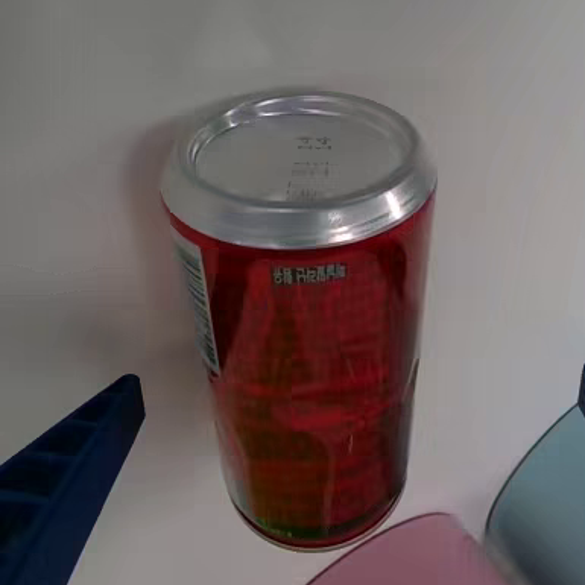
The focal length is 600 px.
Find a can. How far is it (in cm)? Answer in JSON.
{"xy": [301, 312], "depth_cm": 10.2}
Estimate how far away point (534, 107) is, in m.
0.19
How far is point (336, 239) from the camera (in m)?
0.10
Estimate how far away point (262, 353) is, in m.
0.11
